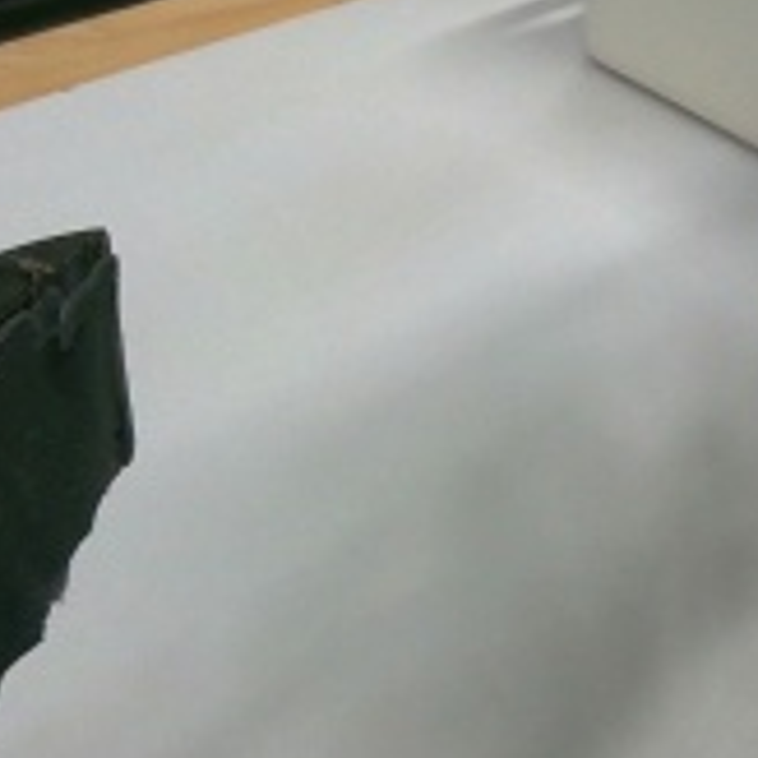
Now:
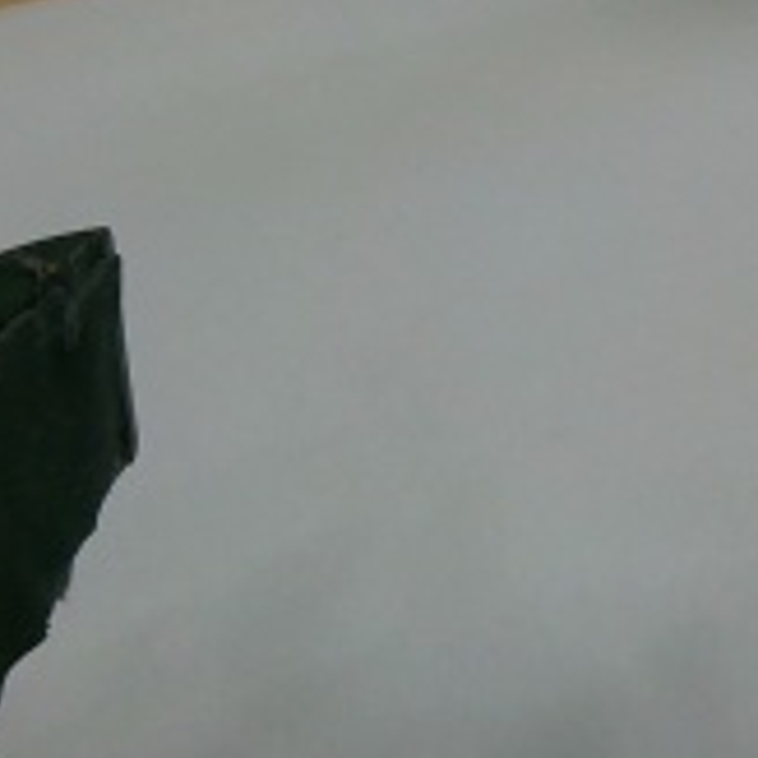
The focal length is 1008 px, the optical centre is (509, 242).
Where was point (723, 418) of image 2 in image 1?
out of view
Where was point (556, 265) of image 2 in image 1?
[94, 671]
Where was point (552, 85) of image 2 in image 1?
[170, 356]
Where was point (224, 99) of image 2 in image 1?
out of view
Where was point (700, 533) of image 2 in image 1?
out of view
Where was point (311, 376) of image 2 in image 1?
out of view
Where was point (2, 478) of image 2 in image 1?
on the gripper
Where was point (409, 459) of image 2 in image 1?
out of view
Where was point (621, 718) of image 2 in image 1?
out of view
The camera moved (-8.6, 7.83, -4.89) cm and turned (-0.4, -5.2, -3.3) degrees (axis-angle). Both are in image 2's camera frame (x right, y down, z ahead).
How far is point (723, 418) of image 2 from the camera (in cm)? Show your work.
Same point in image 1: out of view, so can't triangulate
Depth ≈ 22.7 cm
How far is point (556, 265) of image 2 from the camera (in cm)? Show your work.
Same point in image 1: (94, 671)
Lens distortion: small
Without the rotation = (94, 671) rotated by (0.4, 5.2, 3.3) degrees = (176, 628)
Shift in x = 176 - 556 = -380 px
Pixels from centre = 176 - 509 = -333 px
Depth = (focal length * move right - pixels from centre * move ahead) / shift = (1008 * (-8.6) - (-333) * (-4.89)) / (-380) = (-8668.8 - 1628.37) / (-380) = -10297.17 / (-380) = 27.1 cm
